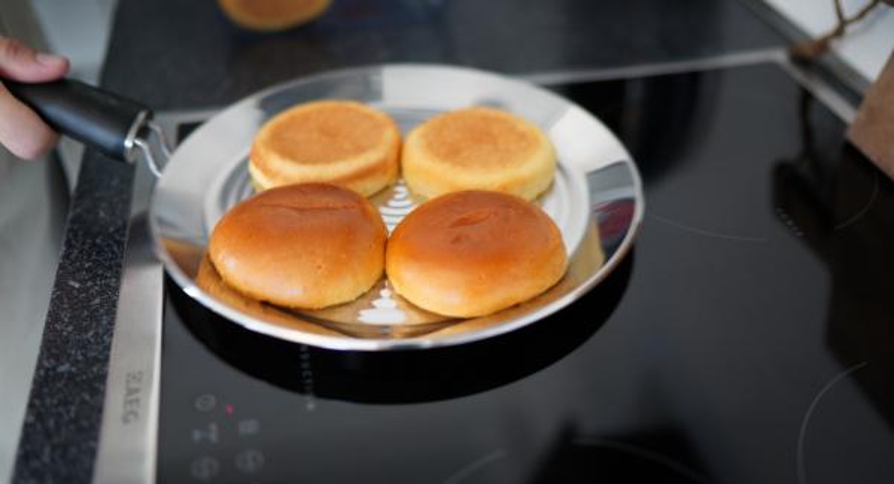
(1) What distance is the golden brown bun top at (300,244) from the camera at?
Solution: 602 millimetres
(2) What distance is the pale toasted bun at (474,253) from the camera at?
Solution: 594 millimetres
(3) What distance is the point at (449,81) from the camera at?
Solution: 789 millimetres
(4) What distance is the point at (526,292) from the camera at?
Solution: 597 millimetres
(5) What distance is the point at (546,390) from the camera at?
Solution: 568 millimetres
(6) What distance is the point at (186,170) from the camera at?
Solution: 700 millimetres
